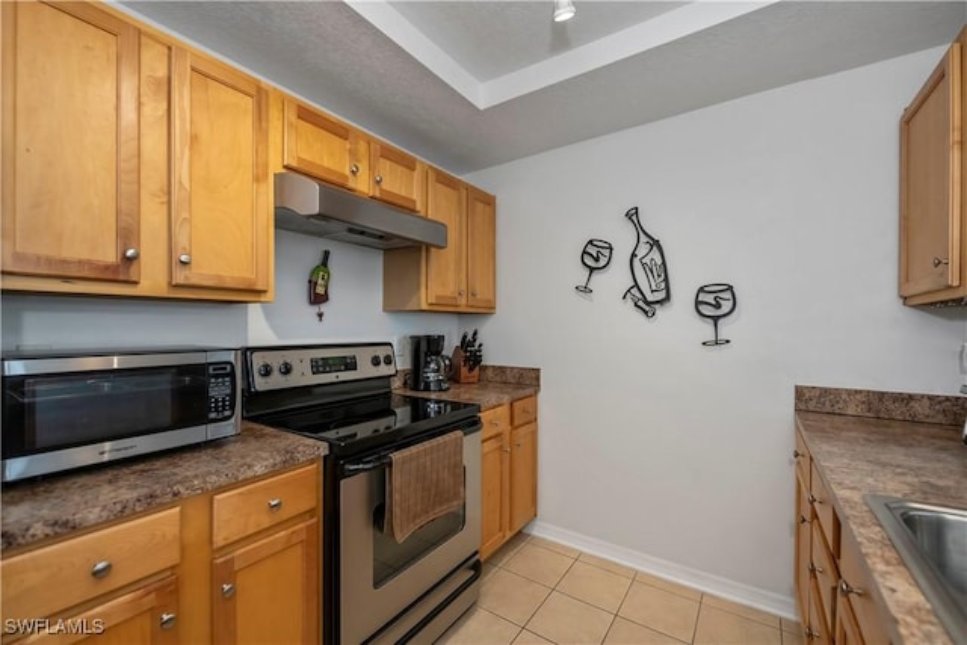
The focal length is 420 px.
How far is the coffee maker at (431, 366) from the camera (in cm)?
248.2
